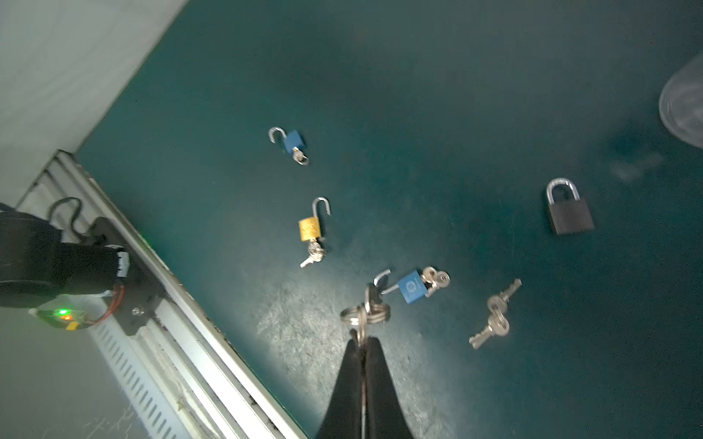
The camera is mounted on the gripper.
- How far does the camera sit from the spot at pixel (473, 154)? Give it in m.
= 0.282
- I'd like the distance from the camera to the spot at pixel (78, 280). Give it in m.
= 0.308
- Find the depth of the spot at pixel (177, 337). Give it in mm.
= 322
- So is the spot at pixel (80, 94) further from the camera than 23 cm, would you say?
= Yes.
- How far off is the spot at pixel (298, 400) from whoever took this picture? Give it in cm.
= 26.6
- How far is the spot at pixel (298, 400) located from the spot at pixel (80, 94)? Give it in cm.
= 64.7
